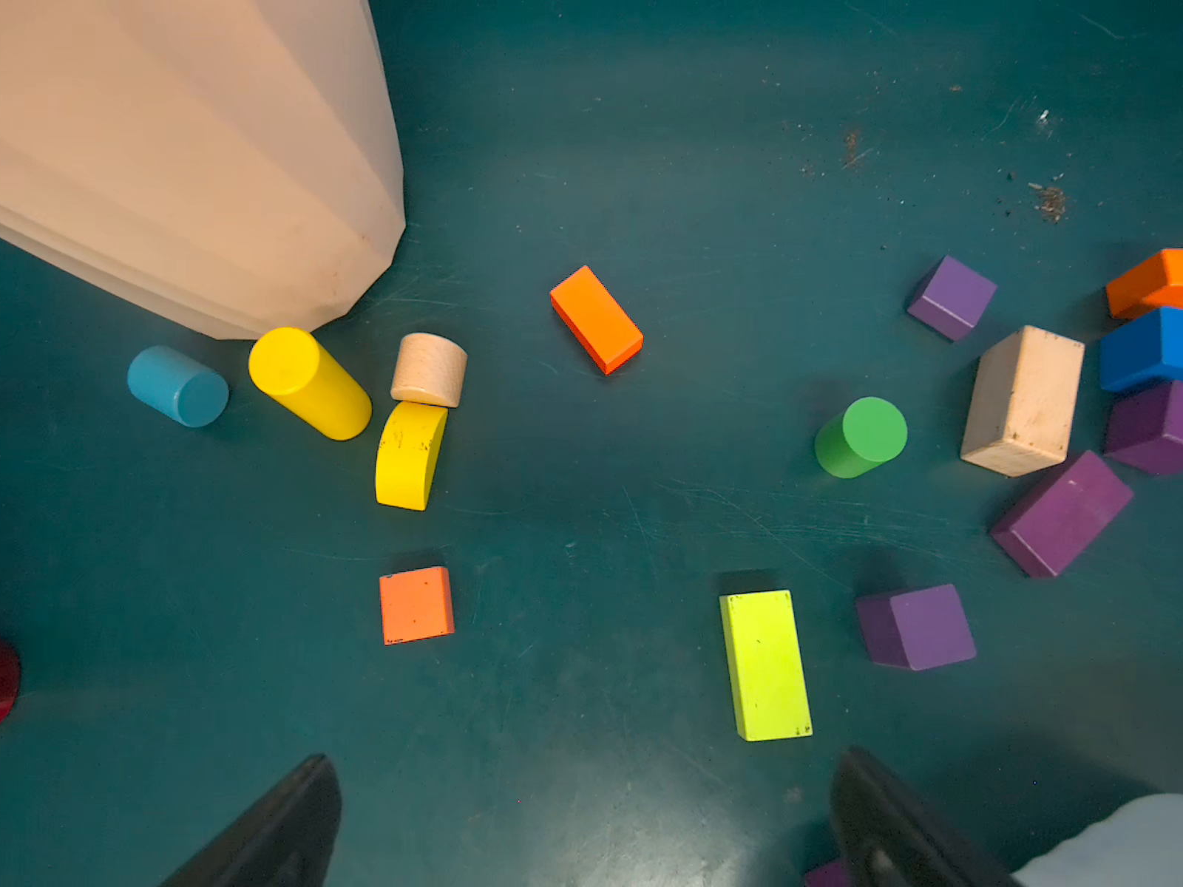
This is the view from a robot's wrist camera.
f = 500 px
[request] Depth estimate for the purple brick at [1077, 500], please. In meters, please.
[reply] 0.237 meters
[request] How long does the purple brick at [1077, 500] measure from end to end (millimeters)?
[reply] 61 millimeters
